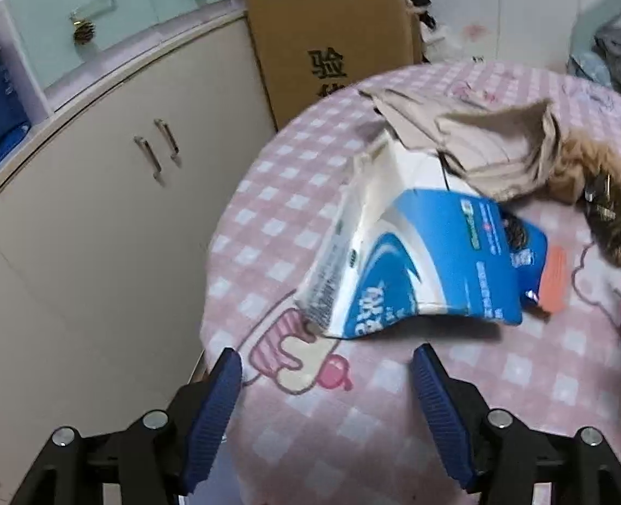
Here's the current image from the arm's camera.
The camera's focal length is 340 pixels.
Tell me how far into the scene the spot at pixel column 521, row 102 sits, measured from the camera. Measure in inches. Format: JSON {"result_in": 10.2}
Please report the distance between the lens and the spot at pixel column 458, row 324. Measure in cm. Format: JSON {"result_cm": 13.0}
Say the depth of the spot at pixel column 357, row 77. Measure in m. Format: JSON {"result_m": 0.883}
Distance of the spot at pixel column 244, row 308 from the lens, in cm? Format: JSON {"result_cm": 15.8}
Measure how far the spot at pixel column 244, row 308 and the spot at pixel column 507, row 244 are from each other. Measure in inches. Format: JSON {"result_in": 4.9}
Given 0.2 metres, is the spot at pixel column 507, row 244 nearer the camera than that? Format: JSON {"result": true}
